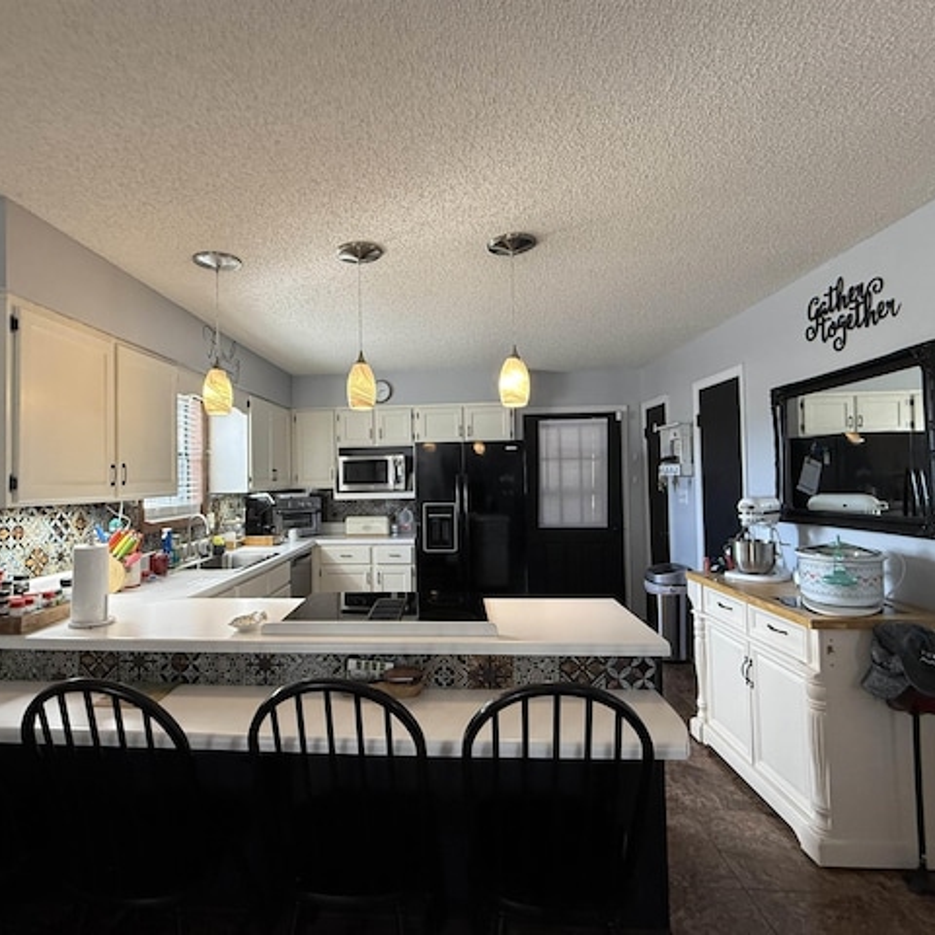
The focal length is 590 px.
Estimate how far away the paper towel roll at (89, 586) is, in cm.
213.9
